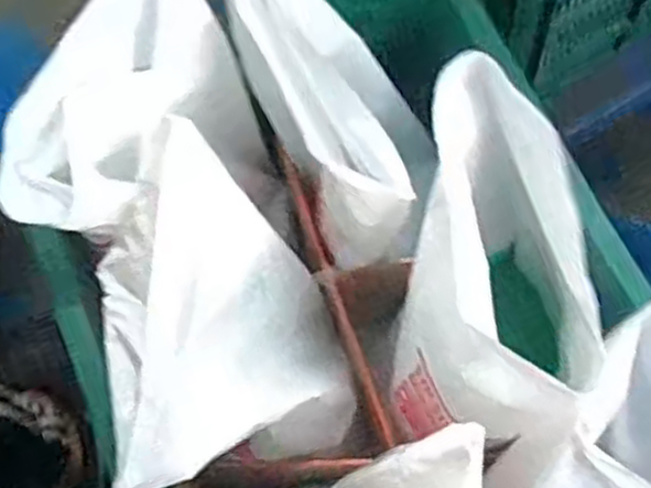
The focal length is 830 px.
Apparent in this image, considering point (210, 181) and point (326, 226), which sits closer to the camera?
point (210, 181)

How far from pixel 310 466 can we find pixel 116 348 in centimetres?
19.9

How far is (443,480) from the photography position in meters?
0.428

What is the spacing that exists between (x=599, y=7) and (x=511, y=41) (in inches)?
4.79

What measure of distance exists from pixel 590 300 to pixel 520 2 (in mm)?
433

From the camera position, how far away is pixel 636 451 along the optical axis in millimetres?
544

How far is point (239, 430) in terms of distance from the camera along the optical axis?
0.527 meters

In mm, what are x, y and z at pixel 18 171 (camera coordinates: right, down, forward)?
(-197, -46, 536)

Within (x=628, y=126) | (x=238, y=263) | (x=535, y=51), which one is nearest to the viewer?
(x=238, y=263)

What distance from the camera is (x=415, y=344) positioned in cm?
57.1

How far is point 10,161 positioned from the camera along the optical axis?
532mm

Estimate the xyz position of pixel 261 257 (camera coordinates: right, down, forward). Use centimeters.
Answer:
(-4.6, 1.0, 59.7)

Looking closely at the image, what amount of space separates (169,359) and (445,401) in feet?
0.623

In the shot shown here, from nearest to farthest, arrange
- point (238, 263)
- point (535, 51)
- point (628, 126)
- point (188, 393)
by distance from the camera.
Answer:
point (188, 393) < point (238, 263) < point (535, 51) < point (628, 126)

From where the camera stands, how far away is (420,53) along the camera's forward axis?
2.155 ft

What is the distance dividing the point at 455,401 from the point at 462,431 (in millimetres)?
130

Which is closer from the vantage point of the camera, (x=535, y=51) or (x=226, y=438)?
(x=226, y=438)

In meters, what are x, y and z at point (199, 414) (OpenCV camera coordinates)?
(-0.077, 0.105, 0.508)

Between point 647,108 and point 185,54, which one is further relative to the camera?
point 647,108

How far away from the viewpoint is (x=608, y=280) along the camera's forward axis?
54.4cm

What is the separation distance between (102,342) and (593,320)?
0.994 ft

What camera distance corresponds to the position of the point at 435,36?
648 mm

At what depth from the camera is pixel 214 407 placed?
20.46 inches
